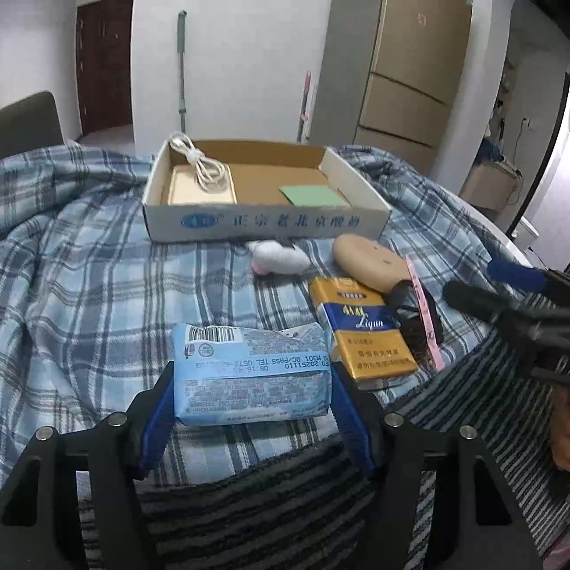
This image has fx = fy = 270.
[request] Is a finger opening of 3 inches too small for the soft blue wipes pack? Yes or no?
[reply] No.
[request] Camera directions only: what left/right, up/down and forward/back move takes the cardboard box at (261, 167) to the soft blue wipes pack at (232, 375)? Use inches.
[reply] left by 0.7, down by 8.5, back by 10.2
